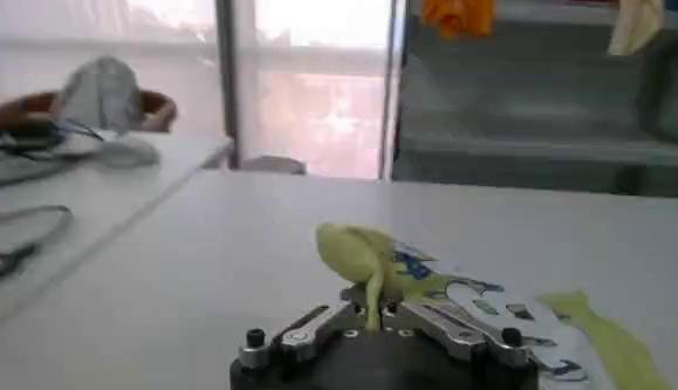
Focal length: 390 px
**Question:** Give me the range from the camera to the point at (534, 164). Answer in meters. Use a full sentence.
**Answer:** In camera coordinates, the point at (534, 164) has a depth of 1.45 meters.

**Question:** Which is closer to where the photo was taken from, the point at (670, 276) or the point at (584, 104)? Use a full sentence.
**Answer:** In the depth comparison of the point at (670, 276) and the point at (584, 104), the closer one is the point at (670, 276).

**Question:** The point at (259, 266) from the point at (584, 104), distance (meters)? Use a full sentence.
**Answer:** The direct distance between the point at (259, 266) and the point at (584, 104) works out to 1.46 meters.

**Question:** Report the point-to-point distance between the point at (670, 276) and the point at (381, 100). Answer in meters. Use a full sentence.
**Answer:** The direct distance between the point at (670, 276) and the point at (381, 100) works out to 1.34 meters.

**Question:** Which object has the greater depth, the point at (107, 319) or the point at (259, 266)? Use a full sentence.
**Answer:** For the point at (107, 319) versus the point at (259, 266), the deeper object is the point at (259, 266).

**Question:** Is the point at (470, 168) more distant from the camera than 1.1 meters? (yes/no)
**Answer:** Yes

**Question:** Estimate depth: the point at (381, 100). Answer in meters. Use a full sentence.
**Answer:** The camera sees the point at (381, 100) at a depth of 1.63 meters.

